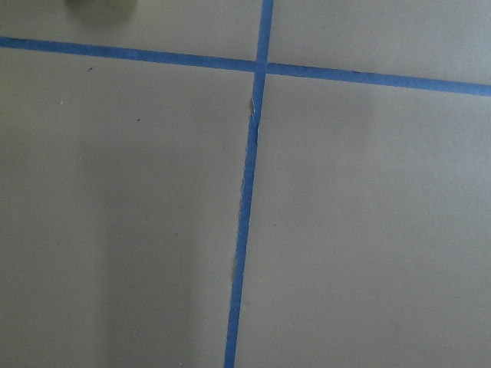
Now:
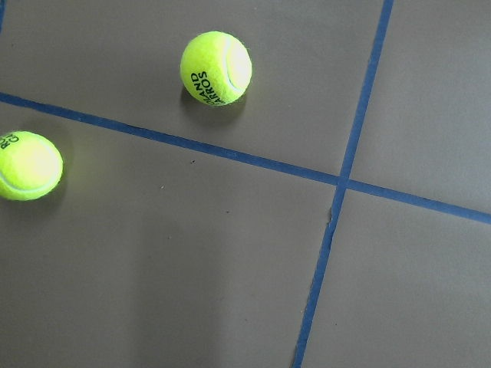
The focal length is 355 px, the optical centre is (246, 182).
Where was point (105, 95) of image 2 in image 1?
out of view
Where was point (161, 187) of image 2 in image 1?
[60, 103]
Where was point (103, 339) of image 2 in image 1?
[28, 278]
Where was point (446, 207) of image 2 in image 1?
[378, 78]
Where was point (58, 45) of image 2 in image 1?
out of view
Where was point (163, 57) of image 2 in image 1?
out of view
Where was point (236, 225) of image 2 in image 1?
[150, 132]
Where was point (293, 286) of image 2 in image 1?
[223, 190]
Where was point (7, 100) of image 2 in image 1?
out of view
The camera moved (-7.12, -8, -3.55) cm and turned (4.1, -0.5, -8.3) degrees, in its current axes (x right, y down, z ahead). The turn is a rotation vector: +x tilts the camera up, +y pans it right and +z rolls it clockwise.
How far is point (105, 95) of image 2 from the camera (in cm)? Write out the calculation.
Same point in image 1: out of view, so can't triangulate
Estimated depth ≈ 38.0 cm
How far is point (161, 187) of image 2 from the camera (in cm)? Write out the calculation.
Same point in image 1: (60, 103)
Lens distortion: small
Corrected for the turn = (60, 103) rotated by (-4.1, 0.5, 8.3) degrees = (78, 104)
Shift in x = 78 - 161 = -83 px
Pixels from centre = 78 - 246 = -168 px
Depth = (focal length · move right - pixels from centre · move ahead) / shift = (355 · (-7.12) - (-168) · (-3.55)) / (-83) = (-2527.6 - 596.4) / (-83) = -3124 / (-83) = 37.6 cm
